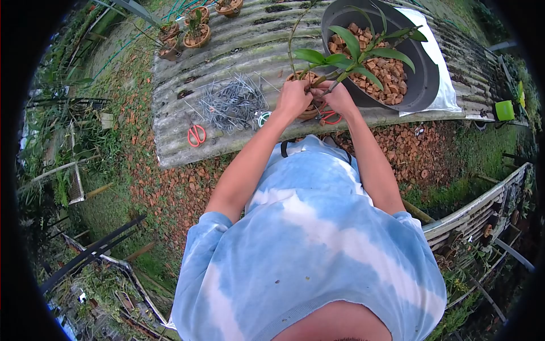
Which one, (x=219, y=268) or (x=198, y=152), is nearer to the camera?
(x=219, y=268)

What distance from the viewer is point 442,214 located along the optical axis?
1.215 metres

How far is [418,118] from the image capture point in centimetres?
70.3

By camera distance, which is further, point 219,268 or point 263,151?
point 263,151

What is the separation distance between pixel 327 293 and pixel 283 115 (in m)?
0.356

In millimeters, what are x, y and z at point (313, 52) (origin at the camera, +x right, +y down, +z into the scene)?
(58, -230, 269)

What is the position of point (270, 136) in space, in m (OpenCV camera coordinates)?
(-0.027, -0.084, 0.379)

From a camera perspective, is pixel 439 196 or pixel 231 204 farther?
pixel 439 196

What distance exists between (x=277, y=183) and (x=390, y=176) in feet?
0.863

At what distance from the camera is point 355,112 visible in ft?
1.303

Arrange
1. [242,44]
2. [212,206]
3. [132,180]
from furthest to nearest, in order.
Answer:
[132,180], [242,44], [212,206]

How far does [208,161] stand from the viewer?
1.360 m

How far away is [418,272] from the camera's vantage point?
0.521 feet

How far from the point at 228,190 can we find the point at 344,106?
344 mm

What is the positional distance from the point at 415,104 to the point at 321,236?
1.898 ft

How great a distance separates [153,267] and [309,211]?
2419 mm

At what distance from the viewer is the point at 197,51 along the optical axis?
2.187ft

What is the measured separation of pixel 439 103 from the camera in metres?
0.545

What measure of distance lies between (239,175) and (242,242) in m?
0.161

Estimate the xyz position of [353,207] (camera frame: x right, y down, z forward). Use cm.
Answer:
(12.1, 5.7, 27.7)

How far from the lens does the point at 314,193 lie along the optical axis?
288mm

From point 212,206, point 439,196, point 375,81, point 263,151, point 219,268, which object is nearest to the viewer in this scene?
point 219,268

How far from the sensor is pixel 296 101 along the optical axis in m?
0.388
